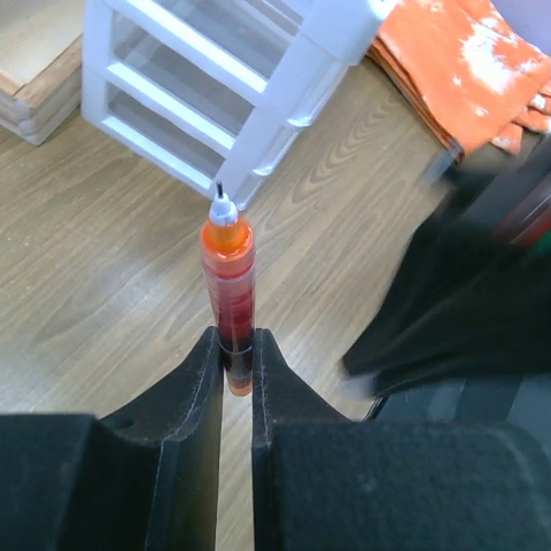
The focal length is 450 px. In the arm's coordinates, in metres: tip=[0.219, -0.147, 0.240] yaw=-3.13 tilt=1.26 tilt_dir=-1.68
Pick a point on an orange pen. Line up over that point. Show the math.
Orange pen: at (226, 234)
Going straight down, the gripper lands at: (150, 403)
Error right in the image ≈ -0.025 m (measured in the arm's xy plane; from this camera angle, the point appears right of the landing spot)
Error up in the image ≈ 0.000 m
Image right, in the arm's axes = (cos(yaw), sin(yaw)) = (cos(-3.13), sin(-3.13)) = (-1.000, -0.012)
Image up, in the arm's axes = (-sin(yaw), cos(yaw)) = (0.012, -1.000)
Move = error right * image right + error up * image up = -0.025 * (-1.000, -0.012) + 0.000 * (0.012, -1.000) = (0.025, 0.000) m
Target = tip + move = (0.219, -0.147) + (0.025, 0.000) = (0.244, -0.147) m
Distance to move = sqrt(0.025^2 + 0.000^2) = 0.025 m
Lined up before moving (within 0.02 m)? 0.025 >= 0.02, so no
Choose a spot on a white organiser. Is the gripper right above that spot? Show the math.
White organiser: at (208, 86)
Going straight down, the gripper lands at: (150, 403)
Error right in the image ≈ 0.009 m
Error up in the image ≈ 0.213 m
Image right, in the arm's axes = (cos(yaw), sin(yaw)) = (cos(-3.13), sin(-3.13)) = (-1.000, -0.012)
Image up, in the arm's axes = (-sin(yaw), cos(yaw)) = (0.012, -1.000)
Move = error right * image right + error up * image up = 0.009 * (-1.000, -0.012) + 0.213 * (0.012, -1.000) = (-0.006, -0.213) m
Target = tip + move = (0.219, -0.147) + (-0.006, -0.213) = (0.213, -0.360) m
Distance to move = sqrt((-0.006)^2 + (-0.213)^2) = 0.213 m
Lined up (within 0.02 m)? 0.213 >= 0.02, so no
